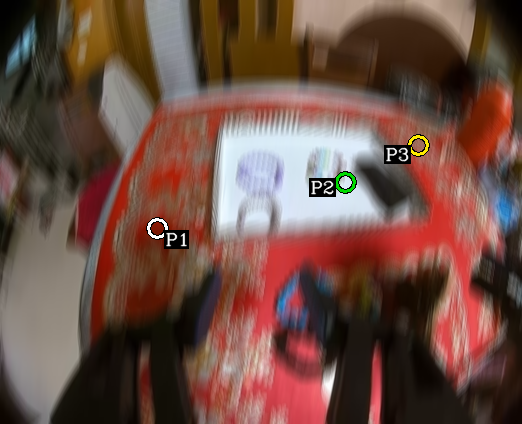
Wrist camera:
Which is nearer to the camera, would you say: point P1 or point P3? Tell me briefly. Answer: Looks like point P1.
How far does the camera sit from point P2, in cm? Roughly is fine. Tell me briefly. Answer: Maybe 30 cm.
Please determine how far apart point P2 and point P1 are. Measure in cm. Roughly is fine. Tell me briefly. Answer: approx 30 cm
